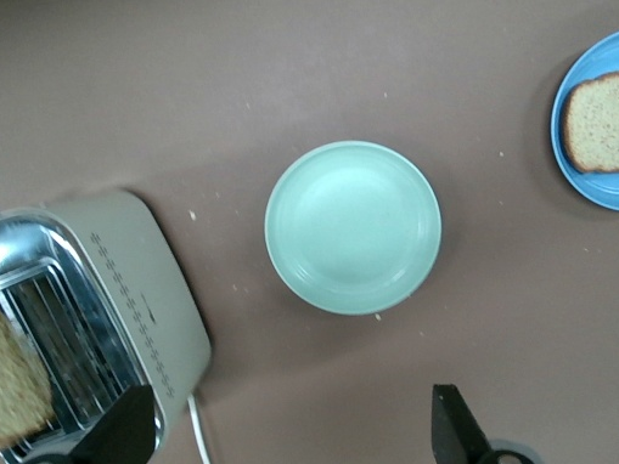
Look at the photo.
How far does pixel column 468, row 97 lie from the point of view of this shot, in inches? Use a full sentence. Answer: The range from the camera to pixel column 468, row 97 is 20.4in.
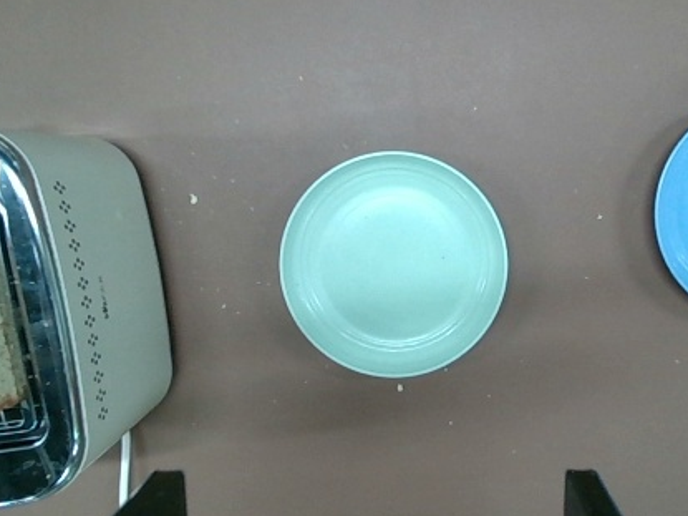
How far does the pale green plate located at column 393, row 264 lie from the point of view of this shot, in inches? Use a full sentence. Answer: The range from the camera to the pale green plate located at column 393, row 264 is 22.8in.
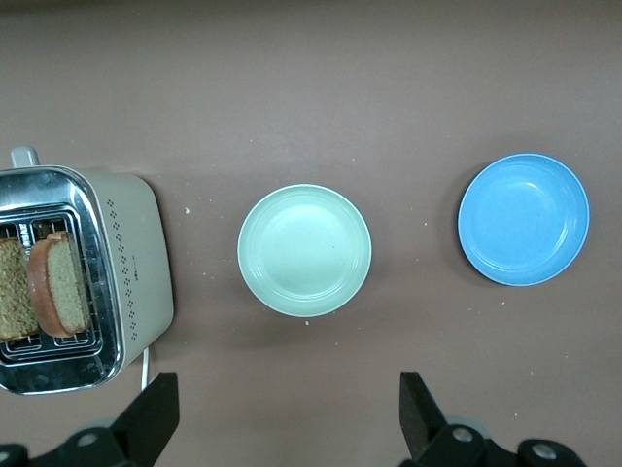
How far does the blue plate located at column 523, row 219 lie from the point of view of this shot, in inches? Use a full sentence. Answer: The range from the camera to the blue plate located at column 523, row 219 is 22.6in.
